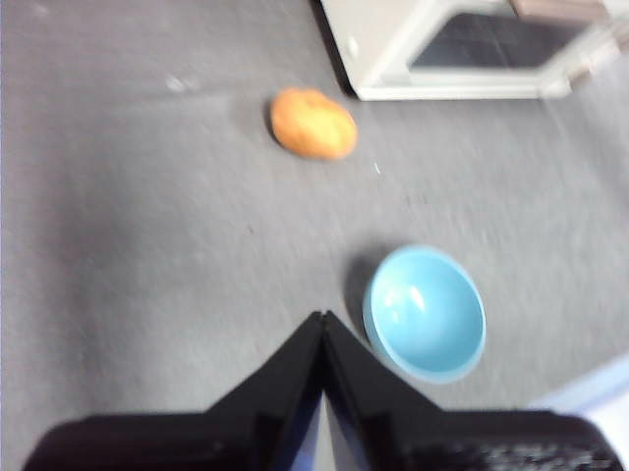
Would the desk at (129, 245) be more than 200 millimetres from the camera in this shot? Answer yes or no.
Yes
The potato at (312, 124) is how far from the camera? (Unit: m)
It's roughly 0.441 metres from the lens.
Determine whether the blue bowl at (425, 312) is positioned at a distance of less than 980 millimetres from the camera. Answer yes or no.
Yes
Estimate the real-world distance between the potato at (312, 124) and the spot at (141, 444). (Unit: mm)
That's roughly 412 millimetres.
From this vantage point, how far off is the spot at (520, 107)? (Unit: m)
0.652 metres from the camera.
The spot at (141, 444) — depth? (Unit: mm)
Roughly 53 millimetres from the viewpoint.
